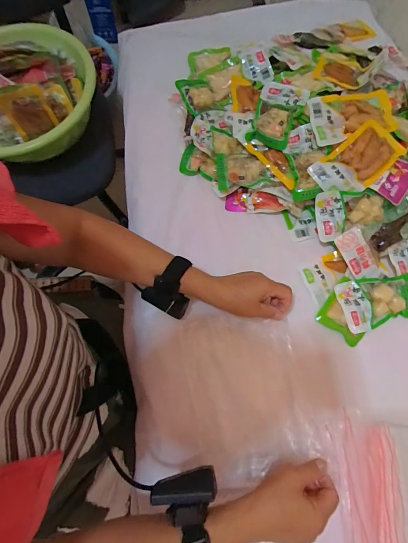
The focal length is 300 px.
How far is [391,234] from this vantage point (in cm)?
47.2

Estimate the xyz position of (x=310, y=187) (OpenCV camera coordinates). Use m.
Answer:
(0.173, -0.137, 0.492)

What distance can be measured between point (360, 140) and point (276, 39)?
348 millimetres

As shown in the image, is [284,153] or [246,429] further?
[284,153]

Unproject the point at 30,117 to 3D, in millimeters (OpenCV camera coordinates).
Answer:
(-335, -297, 582)

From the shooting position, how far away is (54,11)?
2.278ft

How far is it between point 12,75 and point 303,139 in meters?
0.597

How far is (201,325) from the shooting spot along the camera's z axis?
1.547ft

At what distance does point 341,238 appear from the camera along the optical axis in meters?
0.479

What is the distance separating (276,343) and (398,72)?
23.78 inches

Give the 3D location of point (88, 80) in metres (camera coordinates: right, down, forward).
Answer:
(-0.258, -0.427, 0.676)

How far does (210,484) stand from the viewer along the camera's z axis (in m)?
0.325

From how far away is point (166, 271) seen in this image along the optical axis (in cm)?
40.6

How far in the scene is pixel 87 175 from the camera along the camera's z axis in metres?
0.717

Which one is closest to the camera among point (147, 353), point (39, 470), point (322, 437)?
point (39, 470)

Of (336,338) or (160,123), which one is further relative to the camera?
(160,123)

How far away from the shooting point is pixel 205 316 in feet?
1.557

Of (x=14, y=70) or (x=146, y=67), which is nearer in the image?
(x=14, y=70)

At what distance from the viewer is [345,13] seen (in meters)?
0.748

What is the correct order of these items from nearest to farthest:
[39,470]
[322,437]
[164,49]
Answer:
[39,470] → [322,437] → [164,49]

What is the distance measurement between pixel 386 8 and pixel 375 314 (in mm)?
772

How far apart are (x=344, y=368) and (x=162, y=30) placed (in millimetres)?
793

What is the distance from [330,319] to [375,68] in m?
0.456
